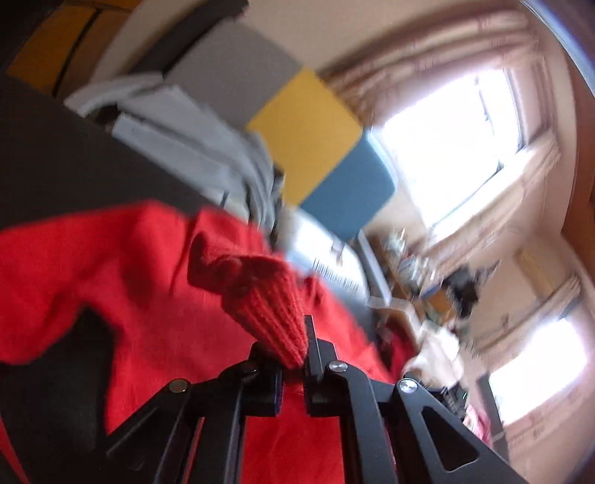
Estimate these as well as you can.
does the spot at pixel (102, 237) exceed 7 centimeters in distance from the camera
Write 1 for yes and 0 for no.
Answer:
1
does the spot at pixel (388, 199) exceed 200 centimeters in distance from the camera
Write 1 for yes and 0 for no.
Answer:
0
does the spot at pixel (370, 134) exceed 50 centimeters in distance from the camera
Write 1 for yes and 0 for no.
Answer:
1
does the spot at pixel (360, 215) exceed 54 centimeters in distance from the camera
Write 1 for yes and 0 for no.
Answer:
1
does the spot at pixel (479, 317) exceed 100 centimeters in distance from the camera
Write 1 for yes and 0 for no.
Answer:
1
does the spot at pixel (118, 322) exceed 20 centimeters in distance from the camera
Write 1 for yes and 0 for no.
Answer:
0
